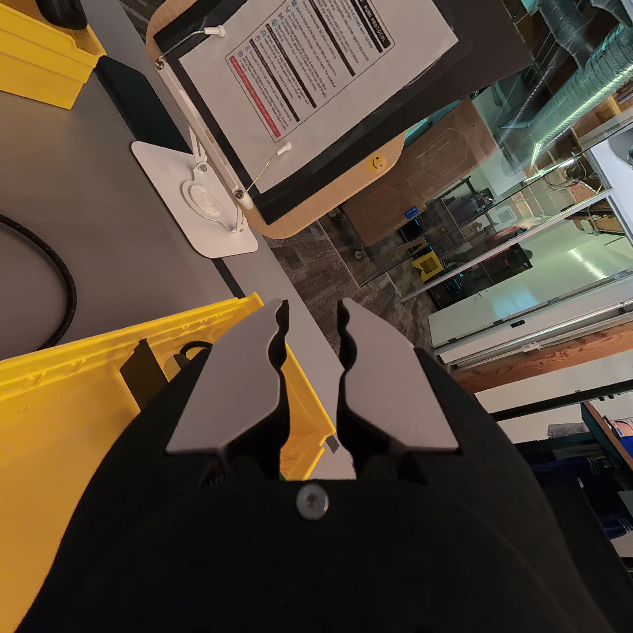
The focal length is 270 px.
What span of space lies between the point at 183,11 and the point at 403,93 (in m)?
0.308

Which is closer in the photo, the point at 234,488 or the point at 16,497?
the point at 234,488

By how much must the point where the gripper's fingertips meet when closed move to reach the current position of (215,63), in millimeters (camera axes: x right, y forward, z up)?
(-131, 203, 325)

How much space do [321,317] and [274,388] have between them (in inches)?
77.01

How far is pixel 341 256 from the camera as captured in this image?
294.1 cm

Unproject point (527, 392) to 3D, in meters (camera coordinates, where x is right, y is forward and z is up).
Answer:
(3.293, 4.155, -1.189)

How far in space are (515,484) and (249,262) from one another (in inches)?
20.64

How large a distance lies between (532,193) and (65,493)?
5.591 m

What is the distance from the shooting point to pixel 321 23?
1.057 feet

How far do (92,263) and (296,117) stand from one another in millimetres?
309

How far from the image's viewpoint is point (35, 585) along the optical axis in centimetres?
18.9

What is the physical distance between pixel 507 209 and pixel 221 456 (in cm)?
567.7

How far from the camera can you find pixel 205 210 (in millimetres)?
482

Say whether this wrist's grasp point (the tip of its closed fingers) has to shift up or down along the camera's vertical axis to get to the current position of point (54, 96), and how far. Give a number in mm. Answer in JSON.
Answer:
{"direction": "up", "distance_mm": 283}

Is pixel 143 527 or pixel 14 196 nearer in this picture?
pixel 143 527

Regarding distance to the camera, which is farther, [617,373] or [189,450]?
[617,373]

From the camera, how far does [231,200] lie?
1.836ft

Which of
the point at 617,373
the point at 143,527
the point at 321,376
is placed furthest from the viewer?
the point at 617,373

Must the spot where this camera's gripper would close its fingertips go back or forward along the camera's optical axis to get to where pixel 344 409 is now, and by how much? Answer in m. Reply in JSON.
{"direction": "back", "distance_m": 0.073}

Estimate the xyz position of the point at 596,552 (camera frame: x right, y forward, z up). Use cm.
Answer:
(84.7, 80.3, -71.3)

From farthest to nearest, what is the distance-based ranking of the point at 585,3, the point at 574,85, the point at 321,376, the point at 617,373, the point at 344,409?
the point at 617,373, the point at 574,85, the point at 585,3, the point at 321,376, the point at 344,409

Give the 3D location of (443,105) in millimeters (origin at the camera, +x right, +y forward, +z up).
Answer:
(160, 334, 265)

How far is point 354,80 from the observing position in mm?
327

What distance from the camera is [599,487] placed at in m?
2.002

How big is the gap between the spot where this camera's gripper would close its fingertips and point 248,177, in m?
0.296

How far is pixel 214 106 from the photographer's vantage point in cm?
35.4

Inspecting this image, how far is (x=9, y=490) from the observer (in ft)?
0.650
